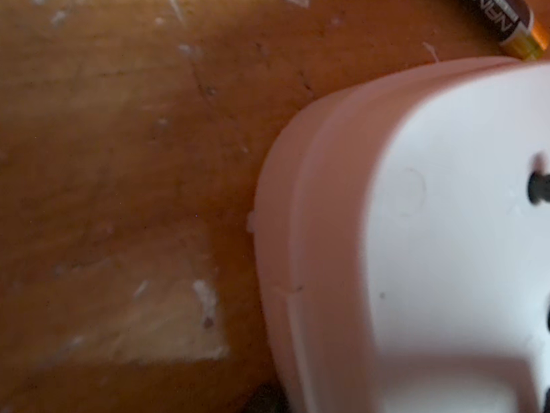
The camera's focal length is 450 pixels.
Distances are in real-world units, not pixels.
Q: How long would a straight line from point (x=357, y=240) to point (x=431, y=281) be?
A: 0.6 inches.
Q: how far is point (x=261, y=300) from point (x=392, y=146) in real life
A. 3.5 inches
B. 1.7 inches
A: B
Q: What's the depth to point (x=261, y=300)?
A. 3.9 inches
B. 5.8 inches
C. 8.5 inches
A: A
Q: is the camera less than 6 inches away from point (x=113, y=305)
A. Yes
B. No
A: A
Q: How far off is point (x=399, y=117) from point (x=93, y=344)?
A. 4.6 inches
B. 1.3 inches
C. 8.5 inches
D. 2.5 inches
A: D
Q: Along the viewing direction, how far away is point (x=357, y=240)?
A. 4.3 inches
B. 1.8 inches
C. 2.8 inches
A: C
